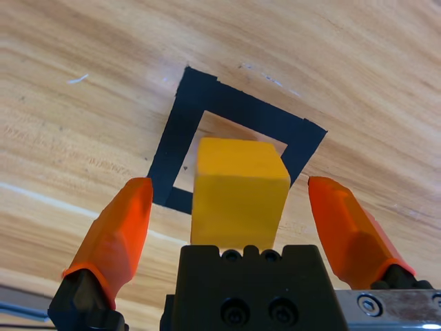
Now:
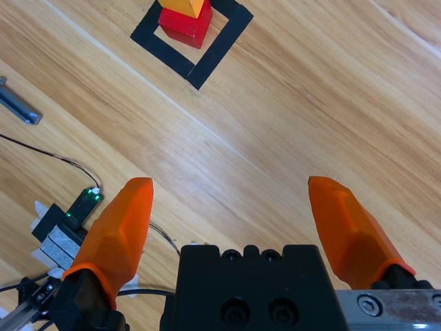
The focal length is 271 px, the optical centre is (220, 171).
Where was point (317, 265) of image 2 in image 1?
on the gripper
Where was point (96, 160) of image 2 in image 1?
[147, 322]
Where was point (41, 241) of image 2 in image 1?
out of view
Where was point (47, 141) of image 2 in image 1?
hidden
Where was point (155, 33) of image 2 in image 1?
[175, 185]
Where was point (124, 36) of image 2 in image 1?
hidden
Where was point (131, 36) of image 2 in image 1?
hidden
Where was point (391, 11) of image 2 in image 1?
out of view
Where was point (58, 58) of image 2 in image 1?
[46, 242]
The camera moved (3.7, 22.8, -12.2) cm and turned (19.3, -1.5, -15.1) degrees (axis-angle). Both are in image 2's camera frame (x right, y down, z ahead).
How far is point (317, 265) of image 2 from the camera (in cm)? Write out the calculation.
Match in image 1: it moves with the camera, so can't triangulate
Depth by eye ~ 7.5 cm
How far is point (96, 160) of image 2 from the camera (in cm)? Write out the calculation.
Match in image 1: (147, 322)
Lens distortion: small
With the camera's turn undone = (147, 322) rotated by (-19.3, 1.5, 15.1) degrees = (73, 438)
Disparity in y = 438 - 160 = 278 px
Pixels from centre = 438 - 171 = 267 px
Depth = (focal length * move down - pixels from centre * move ahead) / disparity = (271 * 22.8 - 267 * (-12.2)) / 278 = (6178.8 - (-3257.4)) / 278 = 9436.2 / 278 = 33.9 cm
